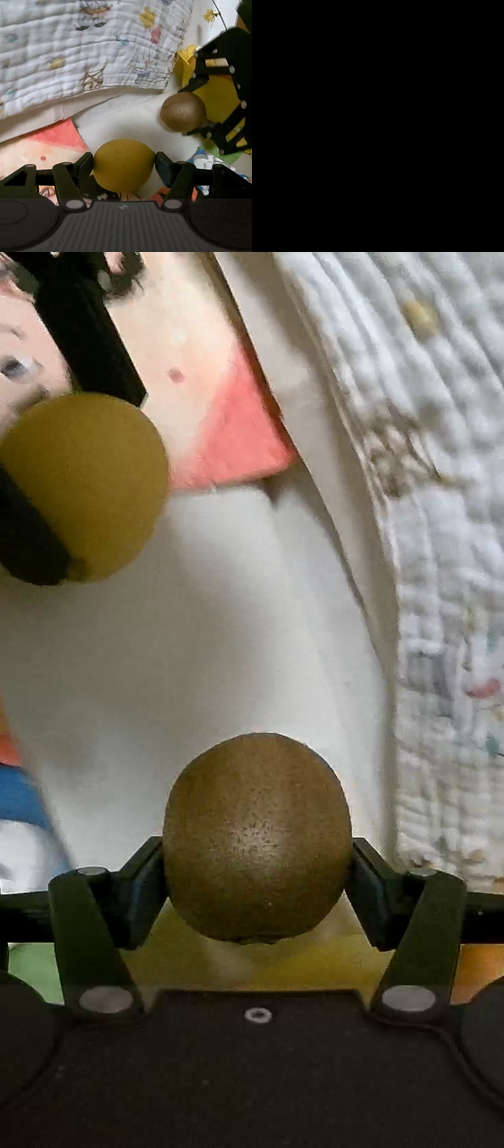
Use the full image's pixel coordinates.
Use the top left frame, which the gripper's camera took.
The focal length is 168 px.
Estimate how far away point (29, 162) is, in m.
0.183
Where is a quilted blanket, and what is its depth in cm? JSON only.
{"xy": [54, 48], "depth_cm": 14.6}
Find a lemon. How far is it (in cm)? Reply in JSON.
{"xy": [123, 169], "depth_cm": 13.9}
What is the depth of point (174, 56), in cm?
26.7
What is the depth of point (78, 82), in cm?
18.3
